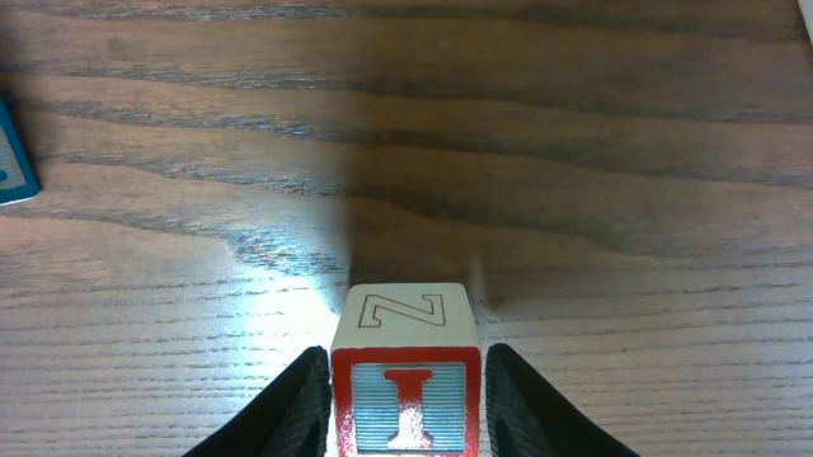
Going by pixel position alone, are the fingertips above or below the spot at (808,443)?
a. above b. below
a.
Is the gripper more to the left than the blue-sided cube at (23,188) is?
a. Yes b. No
b.
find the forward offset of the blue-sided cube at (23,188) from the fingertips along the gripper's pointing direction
2.1 cm
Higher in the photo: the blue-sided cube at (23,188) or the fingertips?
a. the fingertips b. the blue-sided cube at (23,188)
b.
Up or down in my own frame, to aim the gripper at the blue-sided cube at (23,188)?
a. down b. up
b.
